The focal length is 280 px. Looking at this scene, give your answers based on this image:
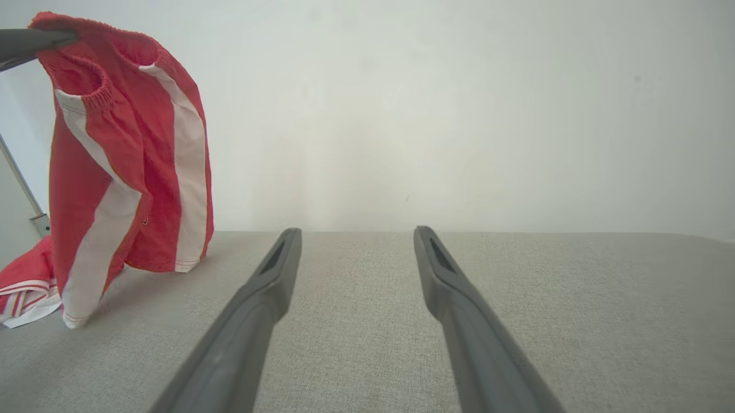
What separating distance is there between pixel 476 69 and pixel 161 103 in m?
0.476

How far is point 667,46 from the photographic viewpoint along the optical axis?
1.321ft

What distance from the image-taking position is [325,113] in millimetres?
579

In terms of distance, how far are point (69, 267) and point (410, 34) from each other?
585 mm

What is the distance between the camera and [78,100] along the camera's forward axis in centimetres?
23.5

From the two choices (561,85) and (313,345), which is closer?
(313,345)

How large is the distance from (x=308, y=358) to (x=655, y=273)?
383mm

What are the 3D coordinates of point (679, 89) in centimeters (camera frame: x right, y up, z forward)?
(49.6, 22.1, 41.8)

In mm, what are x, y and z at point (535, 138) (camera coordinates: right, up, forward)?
(300, 162, 501)

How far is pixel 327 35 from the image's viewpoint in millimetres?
521

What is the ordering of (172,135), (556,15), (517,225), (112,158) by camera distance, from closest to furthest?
(112,158)
(172,135)
(556,15)
(517,225)

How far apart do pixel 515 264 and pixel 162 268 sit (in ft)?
1.595

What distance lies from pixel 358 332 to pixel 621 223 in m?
0.556

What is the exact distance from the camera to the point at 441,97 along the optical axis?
1.683 feet

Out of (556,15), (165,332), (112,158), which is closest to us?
(112,158)

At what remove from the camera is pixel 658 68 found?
1.366 ft

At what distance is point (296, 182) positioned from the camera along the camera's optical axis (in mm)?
658

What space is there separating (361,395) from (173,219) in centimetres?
33.2

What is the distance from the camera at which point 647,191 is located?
0.485 m

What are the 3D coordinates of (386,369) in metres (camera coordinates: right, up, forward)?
(0.015, -0.117, 0.231)

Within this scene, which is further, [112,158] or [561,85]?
[561,85]

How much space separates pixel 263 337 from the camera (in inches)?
3.05
